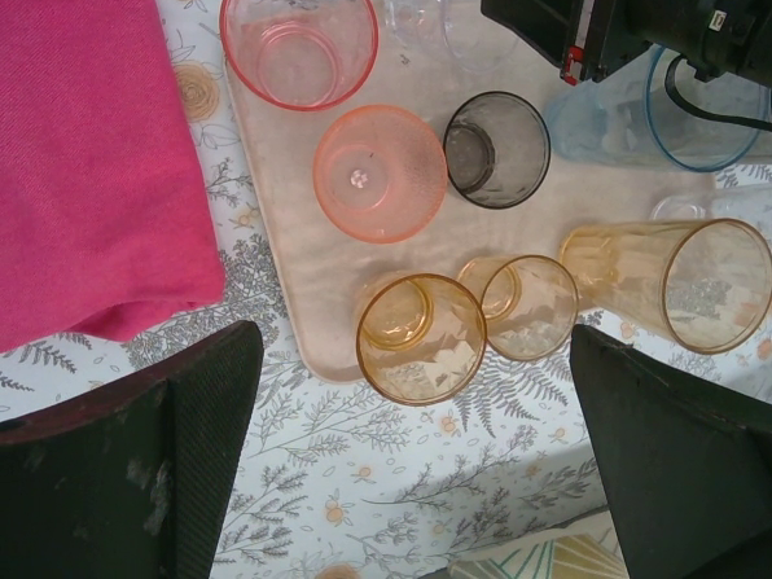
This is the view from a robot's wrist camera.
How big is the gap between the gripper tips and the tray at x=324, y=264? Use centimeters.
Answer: 24.2
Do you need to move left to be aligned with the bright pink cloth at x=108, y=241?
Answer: yes
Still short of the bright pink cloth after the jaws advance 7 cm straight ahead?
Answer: yes
